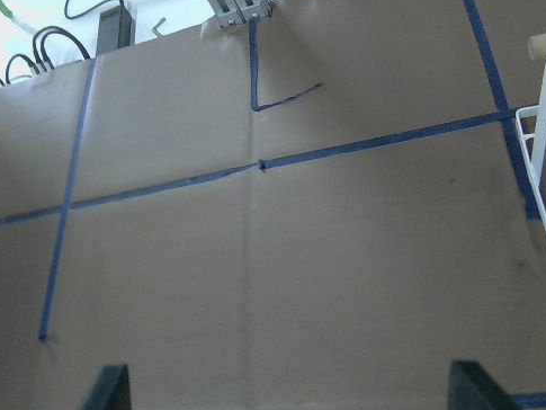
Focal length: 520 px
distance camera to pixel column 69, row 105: 0.700 m
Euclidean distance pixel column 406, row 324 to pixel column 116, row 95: 0.464 m
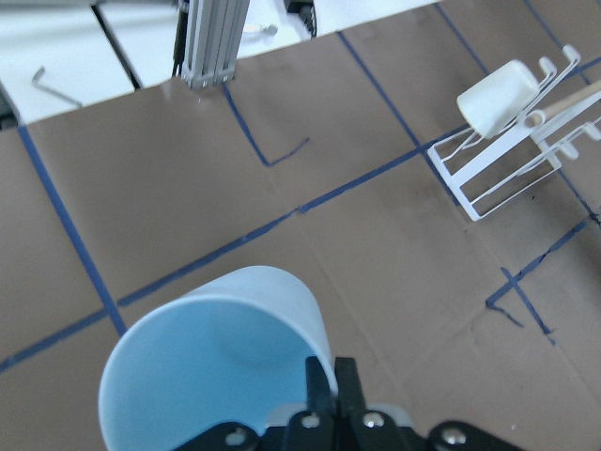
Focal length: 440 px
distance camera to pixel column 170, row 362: 0.183 m
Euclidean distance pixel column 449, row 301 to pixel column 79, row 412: 0.482 m
